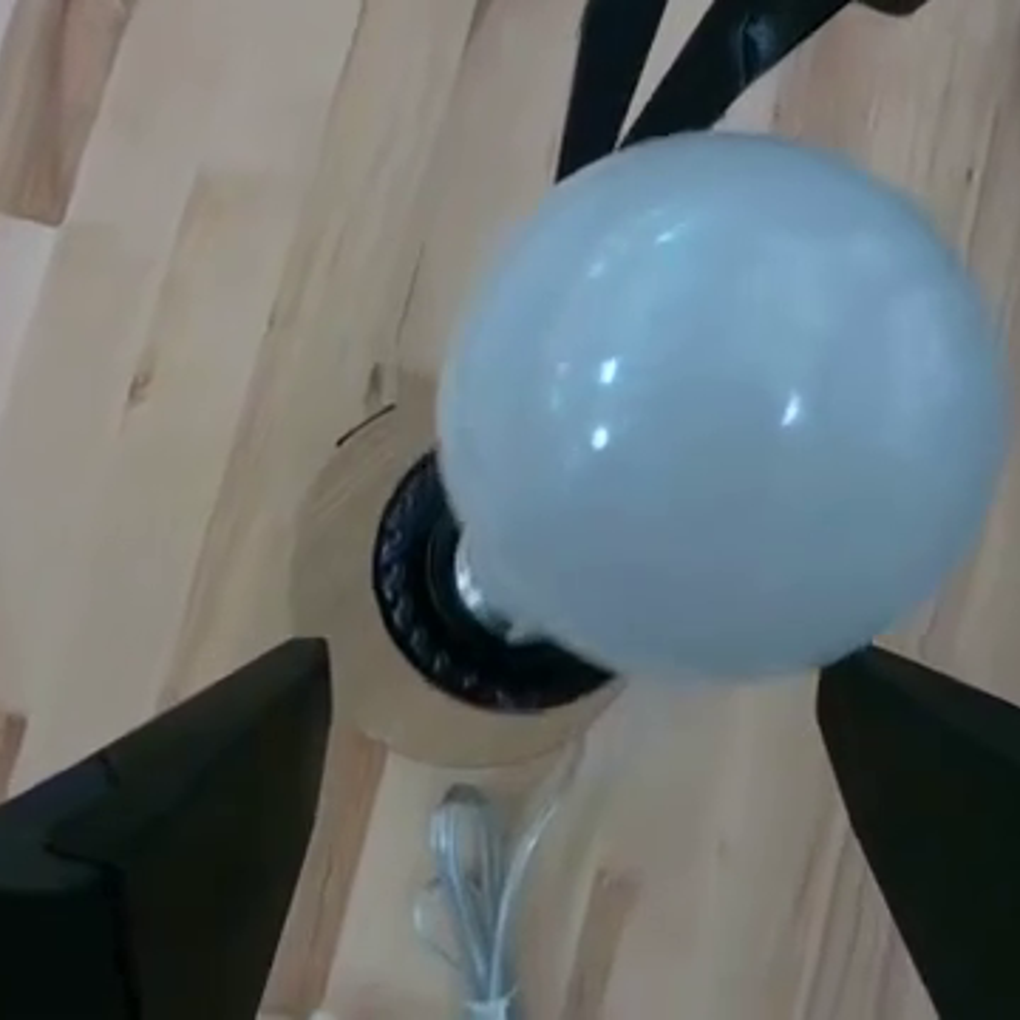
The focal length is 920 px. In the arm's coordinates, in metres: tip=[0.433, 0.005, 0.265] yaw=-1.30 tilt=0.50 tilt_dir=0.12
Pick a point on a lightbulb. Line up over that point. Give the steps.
Lightbulb: at (718, 406)
Going straight down, the gripper lands at: (580, 677)
Offset right in the picture ≈ 0.007 m
Offset up in the picture ≈ 0.024 m
Picture right, in the arm's axes = (cos(yaw), sin(yaw)) = (cos(-1.30), sin(-1.30)) = (0.267, -0.964)
Picture up, in the arm's axes = (-sin(yaw), cos(yaw)) = (0.964, 0.267)
Move = offset right × picture right + offset up × picture up = 0.007 × (0.267, -0.964) + 0.024 × (0.964, 0.267) = (0.025, 0.000) m
Target = tip + move = (0.433, 0.005) + (0.025, 0.000) = (0.458, 0.005) m
Distance to move = √(0.025² + 0.000²) = 0.025 m
Lined up before moving (within 0.02 m)? 0.025 ≥ 0.02, so no
